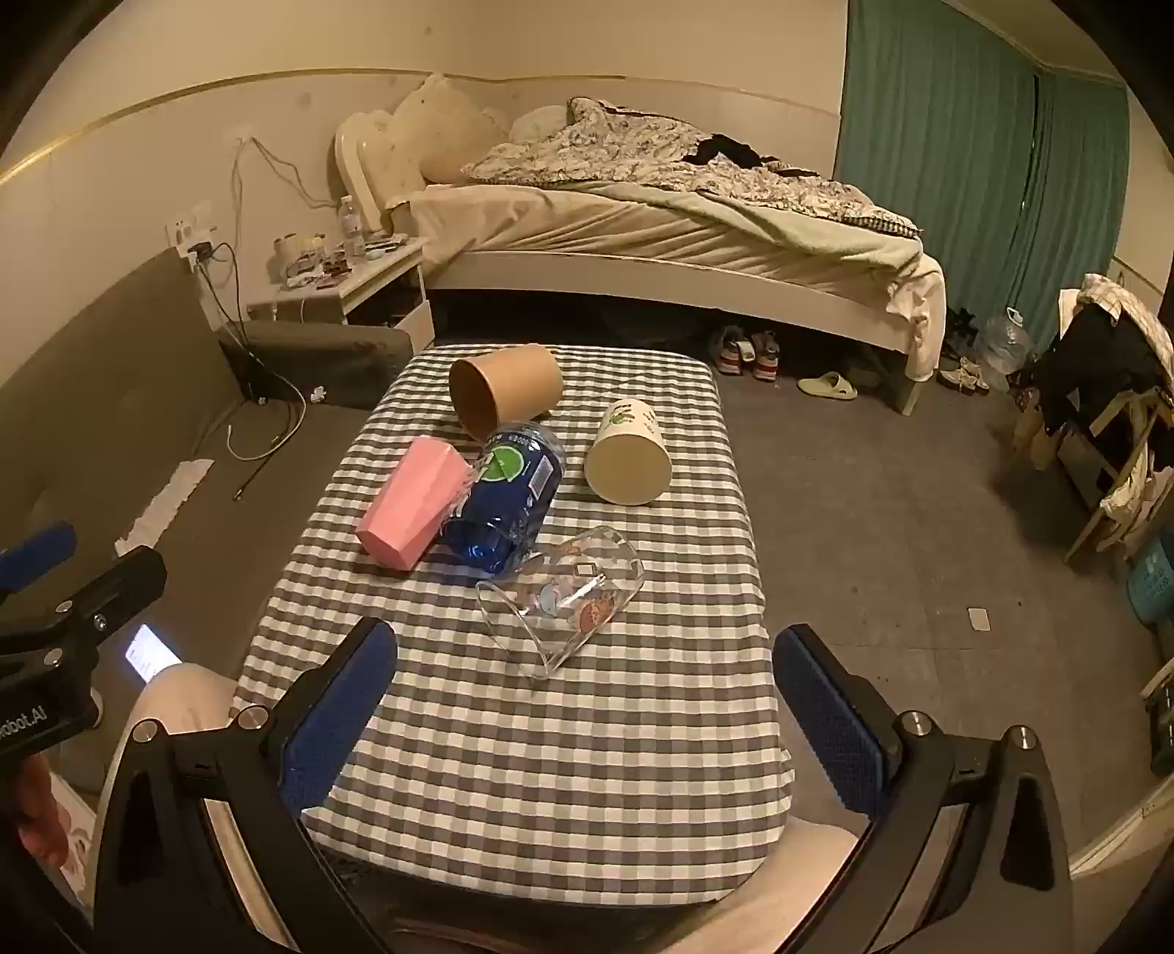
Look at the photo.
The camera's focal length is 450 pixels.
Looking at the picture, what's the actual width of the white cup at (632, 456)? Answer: roughly 7.0 cm
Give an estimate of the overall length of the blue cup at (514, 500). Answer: roughly 13.0 cm
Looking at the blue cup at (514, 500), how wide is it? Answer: roughly 5.8 cm
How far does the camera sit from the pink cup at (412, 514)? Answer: roughly 32.0 cm
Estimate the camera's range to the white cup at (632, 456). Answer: roughly 36.2 cm
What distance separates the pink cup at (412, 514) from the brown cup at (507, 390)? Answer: roughly 14.7 cm
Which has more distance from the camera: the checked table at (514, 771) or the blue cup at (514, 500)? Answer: the blue cup
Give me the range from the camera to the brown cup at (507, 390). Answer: roughly 40.0 cm
